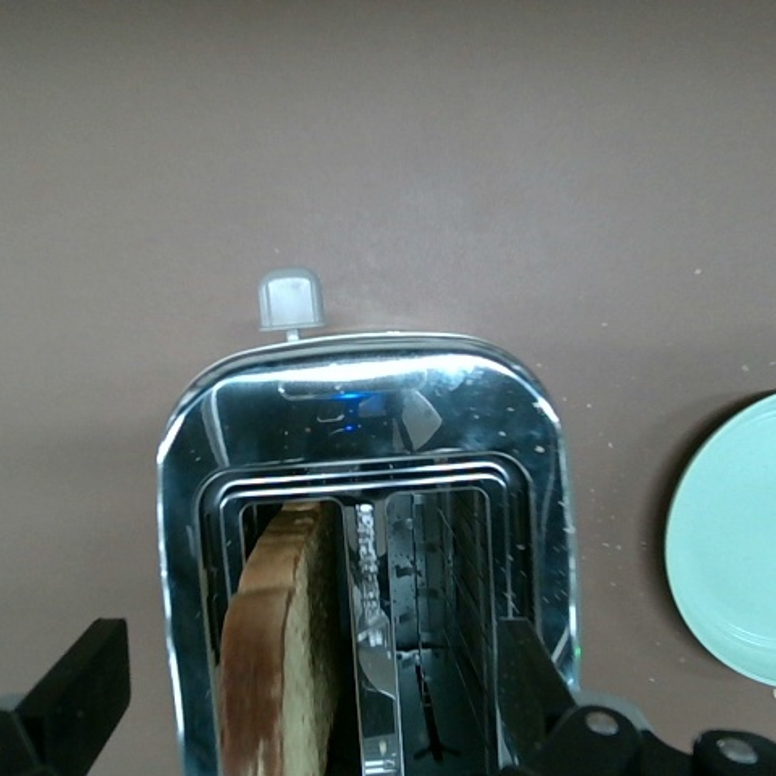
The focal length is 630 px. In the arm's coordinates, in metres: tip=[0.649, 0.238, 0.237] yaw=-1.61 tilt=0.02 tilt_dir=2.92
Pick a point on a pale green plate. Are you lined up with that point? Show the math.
Pale green plate: pixel (767, 516)
Where the gripper would land: (328, 535)
Error right in the picture ≈ 0.278 m
Error up in the picture ≈ -0.051 m, after correcting for the viewing angle (in raw pixels, the point is above the landing spot)
Picture right, in the arm's axes = (cos(yaw), sin(yaw)) = (cos(-1.61), sin(-1.61)) = (-0.039, -0.999)
Picture up, in the arm's axes = (-sin(yaw), cos(yaw)) = (0.999, -0.039)
Move = error right × picture right + error up × picture up = 0.278 × (-0.039, -0.999) + (-0.051) × (0.999, -0.039) = (-0.062, -0.276) m
Target = tip + move = (0.649, 0.238) + (-0.062, -0.276) = (0.587, -0.038) m
Distance to move = √((-0.062)² + (-0.276)²) = 0.283 m
Lined up (within 0.02 m)? 0.283 ≥ 0.02, so no
